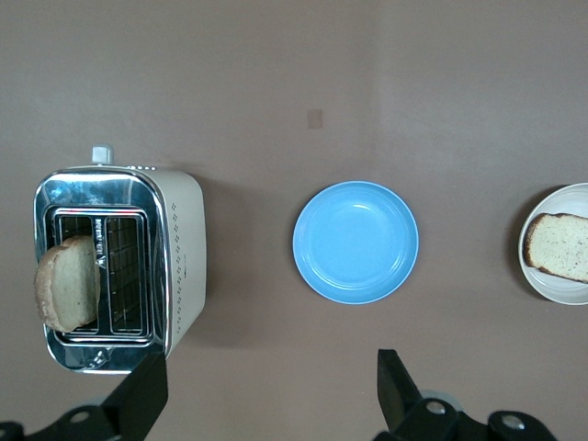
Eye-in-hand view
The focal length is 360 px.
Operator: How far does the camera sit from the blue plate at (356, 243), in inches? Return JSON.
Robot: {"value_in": 22.9}
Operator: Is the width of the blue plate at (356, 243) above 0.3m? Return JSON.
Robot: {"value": false}
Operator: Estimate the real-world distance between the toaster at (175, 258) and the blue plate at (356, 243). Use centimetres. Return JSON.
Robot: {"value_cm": 28.9}
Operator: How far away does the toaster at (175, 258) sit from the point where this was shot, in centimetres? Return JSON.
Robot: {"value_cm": 42.8}
